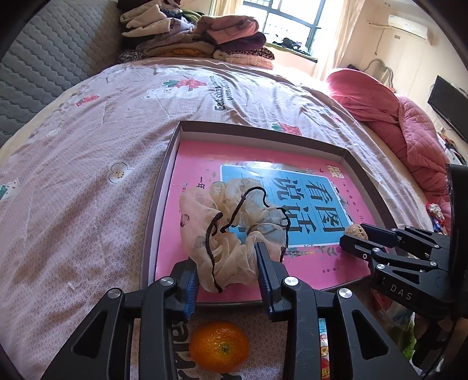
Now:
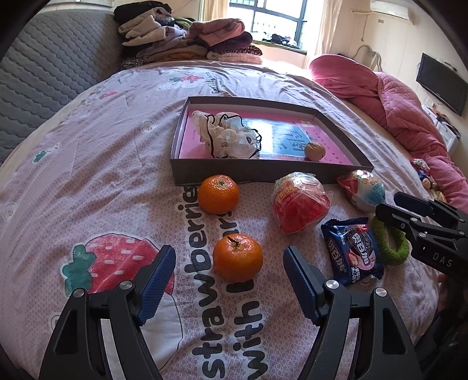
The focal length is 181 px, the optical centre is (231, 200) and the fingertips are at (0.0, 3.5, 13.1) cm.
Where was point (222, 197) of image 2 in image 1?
[225, 361]
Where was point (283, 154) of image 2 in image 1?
[312, 244]
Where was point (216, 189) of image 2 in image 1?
[217, 354]
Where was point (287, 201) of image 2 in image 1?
out of view
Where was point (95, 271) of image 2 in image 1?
out of view
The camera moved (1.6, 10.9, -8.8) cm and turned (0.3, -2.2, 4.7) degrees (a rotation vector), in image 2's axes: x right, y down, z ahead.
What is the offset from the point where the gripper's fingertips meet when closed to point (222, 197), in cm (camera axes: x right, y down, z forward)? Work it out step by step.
In image 1: (225, 361)
Lens distortion: too large to triangulate
Estimated depth ≈ 16.6 cm
Right of the camera = (x − centre x) × depth ÷ focal length = (222 − 231) × 16.6 ÷ 181 = -0.8 cm
Down from the camera = (y − centre y) × depth ÷ focal length = (197 − 200) × 16.6 ÷ 181 = -0.3 cm
From the fingertips = (right, down, depth) − fingertips = (-0.8, -0.3, 16.6) − (0.0, 3.5, 13.1) = (-0.8, -3.8, 3.5) cm
Would closing now pinch that exact spot? no
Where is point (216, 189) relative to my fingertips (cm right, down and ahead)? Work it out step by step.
In image 1: (217, 354)
Lens distortion: too large to triangulate
Estimated depth ≈ 16.7 cm
Right of the camera = (x − centre x) × depth ÷ focal length = (216 − 231) × 16.7 ÷ 181 = -1.4 cm
Down from the camera = (y − centre y) × depth ÷ focal length = (189 − 200) × 16.7 ÷ 181 = -1.0 cm
From the fingertips = (right, down, depth) − fingertips = (-1.4, -1.0, 16.7) − (0.0, 3.5, 13.1) = (-1.4, -4.5, 3.6) cm
Would closing now pinch that exact spot? no
